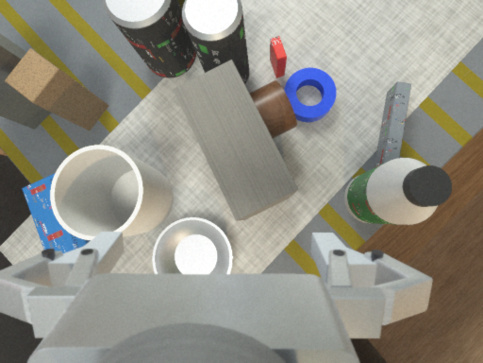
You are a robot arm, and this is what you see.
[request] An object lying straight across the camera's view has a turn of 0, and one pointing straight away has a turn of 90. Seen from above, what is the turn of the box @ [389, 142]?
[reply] approx. 78°
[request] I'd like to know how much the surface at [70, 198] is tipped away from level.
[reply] approx. 90°
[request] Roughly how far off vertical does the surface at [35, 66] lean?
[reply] approx. 90°
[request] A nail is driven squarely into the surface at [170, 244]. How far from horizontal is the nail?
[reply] approx. 49°
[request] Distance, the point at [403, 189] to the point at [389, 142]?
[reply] approx. 4.8 inches
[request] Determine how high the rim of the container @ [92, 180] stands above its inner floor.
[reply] approx. 4.3 inches
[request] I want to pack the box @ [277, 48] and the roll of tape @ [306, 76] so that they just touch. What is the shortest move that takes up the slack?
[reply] approx. 0.4 inches
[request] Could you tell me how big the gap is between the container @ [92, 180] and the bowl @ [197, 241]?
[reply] approx. 0.4 inches
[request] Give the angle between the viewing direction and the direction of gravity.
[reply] approx. 7°
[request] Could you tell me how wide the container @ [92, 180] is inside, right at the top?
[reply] approx. 3.1 inches
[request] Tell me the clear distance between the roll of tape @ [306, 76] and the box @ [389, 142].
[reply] approx. 2.4 inches
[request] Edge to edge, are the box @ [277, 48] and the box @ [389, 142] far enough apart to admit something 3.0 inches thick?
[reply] yes
